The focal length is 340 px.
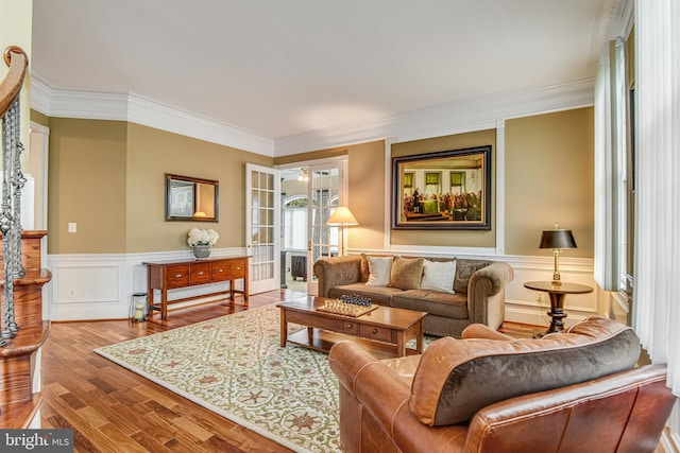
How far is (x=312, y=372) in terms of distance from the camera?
2.75m

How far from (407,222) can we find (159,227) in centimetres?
356

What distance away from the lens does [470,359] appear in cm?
91

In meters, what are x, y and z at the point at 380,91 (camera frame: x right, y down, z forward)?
(0.51, -1.70, 4.25)

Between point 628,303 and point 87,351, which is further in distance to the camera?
point 87,351

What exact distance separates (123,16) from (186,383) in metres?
2.96

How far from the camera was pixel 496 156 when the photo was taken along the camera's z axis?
14.3 ft

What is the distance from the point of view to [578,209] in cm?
391

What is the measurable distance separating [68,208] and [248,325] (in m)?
2.74

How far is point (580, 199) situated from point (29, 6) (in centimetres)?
497

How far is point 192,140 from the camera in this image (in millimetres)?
5188

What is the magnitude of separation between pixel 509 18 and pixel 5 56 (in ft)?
11.0

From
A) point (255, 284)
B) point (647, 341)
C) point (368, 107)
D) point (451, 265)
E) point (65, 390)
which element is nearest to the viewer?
point (647, 341)

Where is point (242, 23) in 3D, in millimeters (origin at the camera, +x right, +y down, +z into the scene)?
(-819, -1709, 2848)

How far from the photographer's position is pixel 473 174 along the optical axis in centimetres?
452

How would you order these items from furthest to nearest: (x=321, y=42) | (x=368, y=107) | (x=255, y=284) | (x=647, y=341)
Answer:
(x=255, y=284), (x=368, y=107), (x=321, y=42), (x=647, y=341)

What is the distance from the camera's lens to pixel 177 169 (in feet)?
16.4

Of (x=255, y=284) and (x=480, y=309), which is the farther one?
(x=255, y=284)

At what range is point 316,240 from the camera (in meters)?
6.10

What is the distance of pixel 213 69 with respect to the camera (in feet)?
12.0

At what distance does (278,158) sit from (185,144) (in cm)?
186

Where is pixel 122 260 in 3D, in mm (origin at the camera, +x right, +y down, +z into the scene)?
(-2843, 445, 4426)

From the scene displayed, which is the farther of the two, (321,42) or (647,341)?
(321,42)
